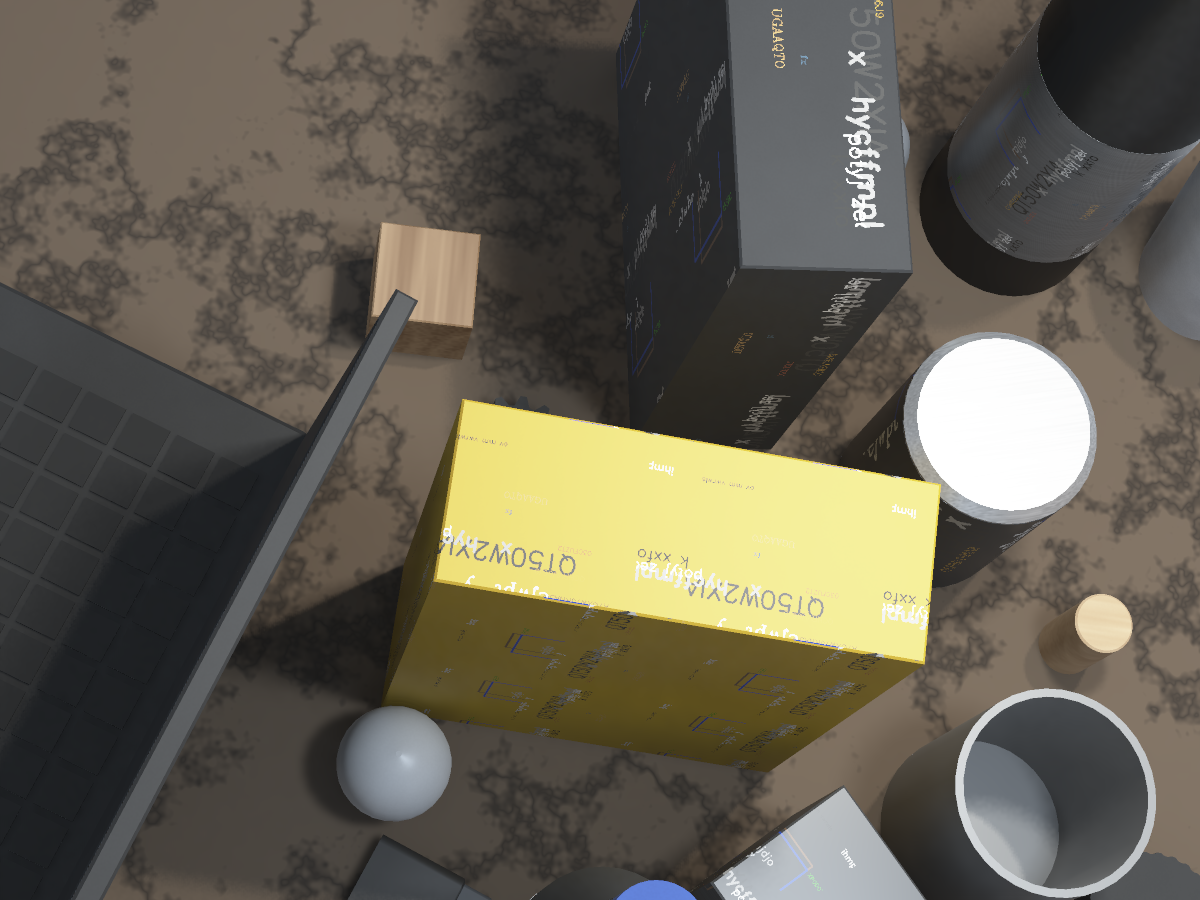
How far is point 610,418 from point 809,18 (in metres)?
0.221

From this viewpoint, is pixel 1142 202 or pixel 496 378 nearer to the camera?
pixel 496 378

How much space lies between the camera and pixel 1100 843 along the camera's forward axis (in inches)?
35.28

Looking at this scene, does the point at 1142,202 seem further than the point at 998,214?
Yes

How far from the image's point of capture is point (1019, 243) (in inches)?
37.94

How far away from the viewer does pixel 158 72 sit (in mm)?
981

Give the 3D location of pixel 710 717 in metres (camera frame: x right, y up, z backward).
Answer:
(0.039, -0.095, -0.854)

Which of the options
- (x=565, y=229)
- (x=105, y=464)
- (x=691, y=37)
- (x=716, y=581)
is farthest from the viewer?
(x=565, y=229)

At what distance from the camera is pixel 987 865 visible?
84.3 centimetres

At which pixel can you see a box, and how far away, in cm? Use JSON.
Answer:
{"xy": [755, 206], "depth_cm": 78.2}

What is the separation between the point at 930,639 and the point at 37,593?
35.1 centimetres

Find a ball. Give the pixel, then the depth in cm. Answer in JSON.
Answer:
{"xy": [393, 763], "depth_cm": 87.3}

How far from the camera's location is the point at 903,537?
748mm

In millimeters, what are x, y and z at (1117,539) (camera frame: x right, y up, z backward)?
(214, -37, -991)

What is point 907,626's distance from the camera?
740 millimetres

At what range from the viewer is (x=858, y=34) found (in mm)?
807

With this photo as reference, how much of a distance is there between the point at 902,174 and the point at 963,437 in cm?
12.2

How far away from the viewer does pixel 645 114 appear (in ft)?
3.102

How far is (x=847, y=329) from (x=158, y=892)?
1.076 ft
